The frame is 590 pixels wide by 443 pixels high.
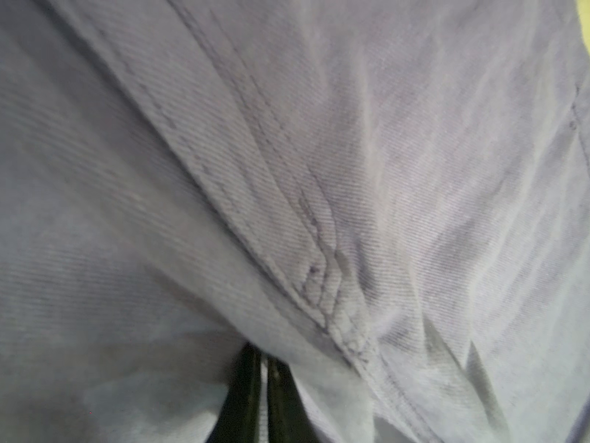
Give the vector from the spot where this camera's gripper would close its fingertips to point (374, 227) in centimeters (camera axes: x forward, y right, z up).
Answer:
(0.3, 4.1, 4.6)

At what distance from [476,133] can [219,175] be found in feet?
0.41

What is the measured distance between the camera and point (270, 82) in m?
0.08

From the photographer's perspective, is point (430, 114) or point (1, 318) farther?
point (430, 114)

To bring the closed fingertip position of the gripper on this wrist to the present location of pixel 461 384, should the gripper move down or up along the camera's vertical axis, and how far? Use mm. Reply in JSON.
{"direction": "down", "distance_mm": 25}

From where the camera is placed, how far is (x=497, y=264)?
15.0 cm

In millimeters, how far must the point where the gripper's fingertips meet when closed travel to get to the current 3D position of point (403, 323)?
58

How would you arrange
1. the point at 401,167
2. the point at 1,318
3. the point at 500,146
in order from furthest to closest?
the point at 500,146
the point at 401,167
the point at 1,318

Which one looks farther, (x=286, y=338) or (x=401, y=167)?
(x=401, y=167)

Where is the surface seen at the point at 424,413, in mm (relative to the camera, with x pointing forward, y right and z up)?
(132, 62, -88)

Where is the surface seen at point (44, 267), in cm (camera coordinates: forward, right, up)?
(5.9, -6.7, -1.2)

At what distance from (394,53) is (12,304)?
0.476ft

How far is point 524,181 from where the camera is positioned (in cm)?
15.0

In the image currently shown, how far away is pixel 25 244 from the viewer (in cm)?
5.7

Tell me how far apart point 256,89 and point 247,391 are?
8.7 centimetres

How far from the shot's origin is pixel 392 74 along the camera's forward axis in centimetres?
10.1

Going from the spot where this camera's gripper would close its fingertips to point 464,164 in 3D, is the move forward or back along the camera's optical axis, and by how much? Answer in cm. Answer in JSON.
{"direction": "forward", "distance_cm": 3.1}

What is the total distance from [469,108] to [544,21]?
0.07 metres

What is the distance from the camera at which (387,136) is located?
104 millimetres

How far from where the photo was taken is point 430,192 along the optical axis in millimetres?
119

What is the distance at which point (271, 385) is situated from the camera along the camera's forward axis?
2.89 inches

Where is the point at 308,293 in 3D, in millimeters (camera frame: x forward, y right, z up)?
(86, 4, -23)

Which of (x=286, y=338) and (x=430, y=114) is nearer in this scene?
(x=286, y=338)

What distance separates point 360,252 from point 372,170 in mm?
30

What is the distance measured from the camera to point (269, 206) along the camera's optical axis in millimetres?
81

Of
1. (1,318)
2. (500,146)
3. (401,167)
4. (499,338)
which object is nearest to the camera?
(1,318)

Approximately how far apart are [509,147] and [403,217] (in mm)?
77
